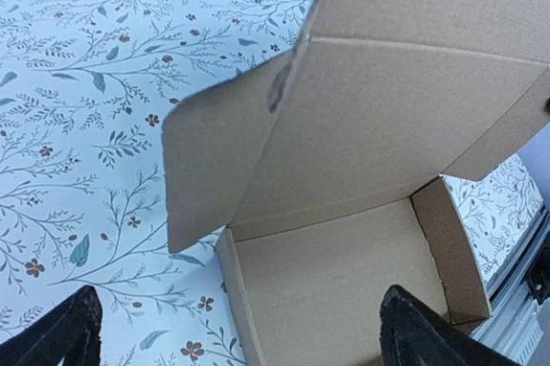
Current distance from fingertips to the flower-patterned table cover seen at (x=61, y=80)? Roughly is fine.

About 38 centimeters.

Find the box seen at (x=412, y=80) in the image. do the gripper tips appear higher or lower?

In the image, the gripper tips appear lower than the box seen at (x=412, y=80).

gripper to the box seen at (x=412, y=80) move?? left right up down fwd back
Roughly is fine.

Go 9 centimeters to the right, 5 centimeters up and 9 centimeters forward.

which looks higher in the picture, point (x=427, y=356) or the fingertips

The fingertips are higher in the picture.

